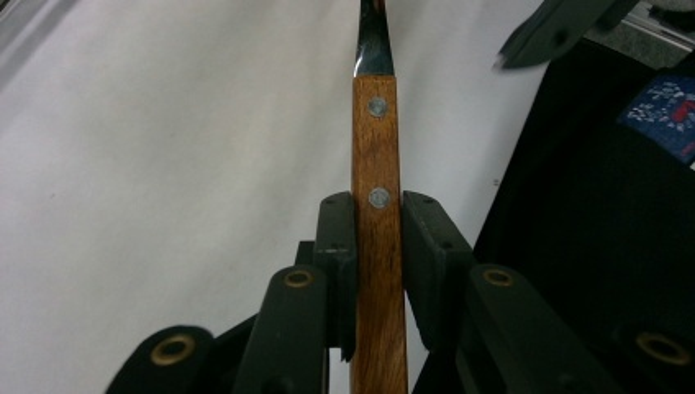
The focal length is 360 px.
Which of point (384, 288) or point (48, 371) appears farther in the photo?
point (48, 371)

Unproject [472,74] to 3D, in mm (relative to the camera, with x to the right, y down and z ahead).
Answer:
(64, -61, 177)

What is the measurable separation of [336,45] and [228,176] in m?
0.083

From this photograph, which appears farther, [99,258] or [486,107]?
[486,107]

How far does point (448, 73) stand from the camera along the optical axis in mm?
176

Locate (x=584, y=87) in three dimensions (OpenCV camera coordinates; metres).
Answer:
(0.146, -0.066, 0.215)

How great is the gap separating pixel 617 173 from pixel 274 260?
7.47 inches

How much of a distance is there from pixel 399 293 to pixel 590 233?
0.519ft

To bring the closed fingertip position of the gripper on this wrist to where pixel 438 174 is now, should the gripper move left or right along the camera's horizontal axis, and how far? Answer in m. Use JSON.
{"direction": "right", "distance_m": 0.032}

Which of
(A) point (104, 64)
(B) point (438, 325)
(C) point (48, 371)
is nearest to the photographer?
(B) point (438, 325)

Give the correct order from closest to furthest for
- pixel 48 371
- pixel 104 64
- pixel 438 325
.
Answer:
1. pixel 438 325
2. pixel 48 371
3. pixel 104 64

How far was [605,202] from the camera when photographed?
191 millimetres

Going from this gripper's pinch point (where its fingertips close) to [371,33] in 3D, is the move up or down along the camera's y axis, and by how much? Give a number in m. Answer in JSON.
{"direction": "up", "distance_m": 0.052}

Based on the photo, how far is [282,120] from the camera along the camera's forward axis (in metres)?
0.164

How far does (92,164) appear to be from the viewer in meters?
0.153

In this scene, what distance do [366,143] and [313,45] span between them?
106mm

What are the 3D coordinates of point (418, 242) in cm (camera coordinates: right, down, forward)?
(1.6, 1.0, 7.6)

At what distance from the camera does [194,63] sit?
16.8 centimetres

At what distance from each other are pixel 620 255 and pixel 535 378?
0.184 meters

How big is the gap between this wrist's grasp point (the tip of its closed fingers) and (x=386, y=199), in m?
0.026

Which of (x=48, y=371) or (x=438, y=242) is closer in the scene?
(x=438, y=242)

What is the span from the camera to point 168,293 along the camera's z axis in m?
0.144

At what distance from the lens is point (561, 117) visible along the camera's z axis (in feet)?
0.670

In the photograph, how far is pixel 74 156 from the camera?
0.504 feet

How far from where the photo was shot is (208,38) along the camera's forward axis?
6.73 inches

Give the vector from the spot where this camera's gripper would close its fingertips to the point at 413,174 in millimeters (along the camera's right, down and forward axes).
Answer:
(21, -17, 51)

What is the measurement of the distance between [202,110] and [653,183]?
0.777 ft
